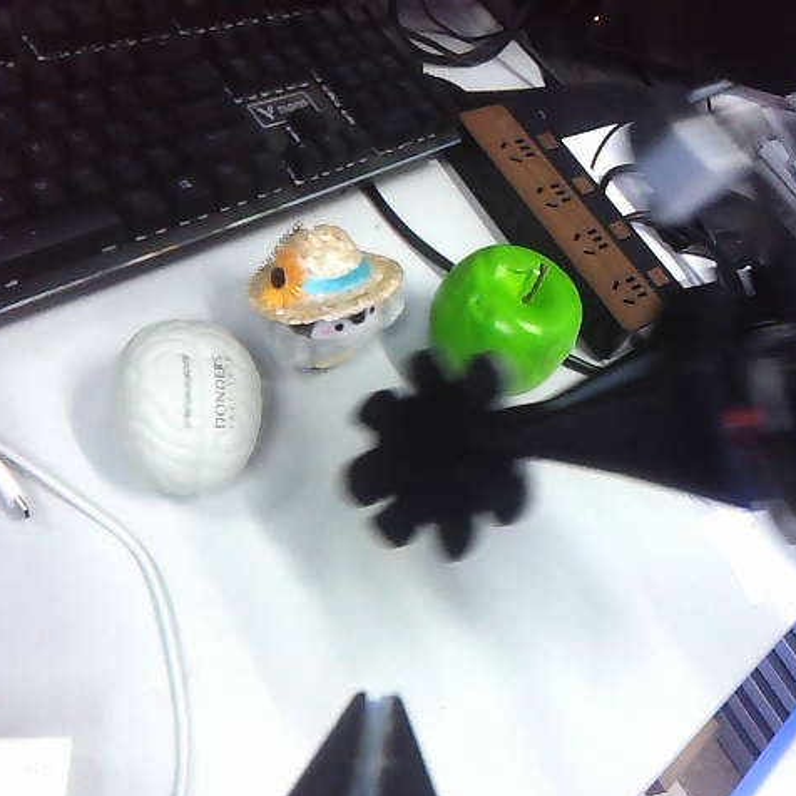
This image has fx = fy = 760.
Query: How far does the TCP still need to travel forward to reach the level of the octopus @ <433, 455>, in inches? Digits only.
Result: 7.1
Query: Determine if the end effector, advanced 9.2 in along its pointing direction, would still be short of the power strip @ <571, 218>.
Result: yes
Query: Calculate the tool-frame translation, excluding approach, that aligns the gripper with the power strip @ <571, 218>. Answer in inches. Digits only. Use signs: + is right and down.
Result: (3.3, 2.2)
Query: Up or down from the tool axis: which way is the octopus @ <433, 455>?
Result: down
